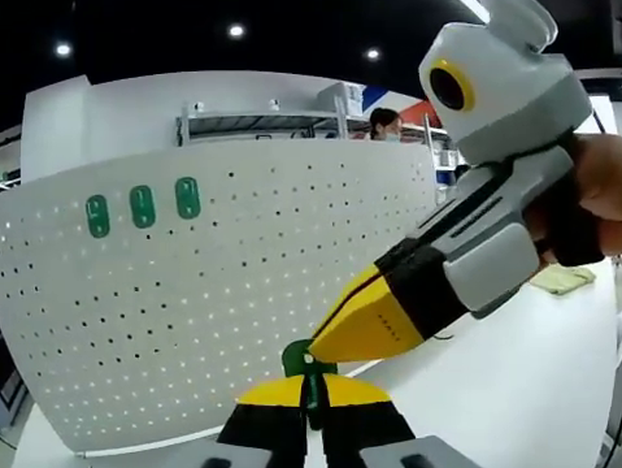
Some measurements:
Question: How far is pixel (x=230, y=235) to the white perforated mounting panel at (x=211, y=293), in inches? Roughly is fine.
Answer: 3in

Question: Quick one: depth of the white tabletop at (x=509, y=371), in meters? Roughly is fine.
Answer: 0.32m

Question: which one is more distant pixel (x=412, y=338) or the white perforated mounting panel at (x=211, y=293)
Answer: The white perforated mounting panel at (x=211, y=293)

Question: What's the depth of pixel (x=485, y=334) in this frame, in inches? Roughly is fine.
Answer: 18in

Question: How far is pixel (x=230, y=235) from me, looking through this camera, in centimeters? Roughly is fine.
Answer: 30cm

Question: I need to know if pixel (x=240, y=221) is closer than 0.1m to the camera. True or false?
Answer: False

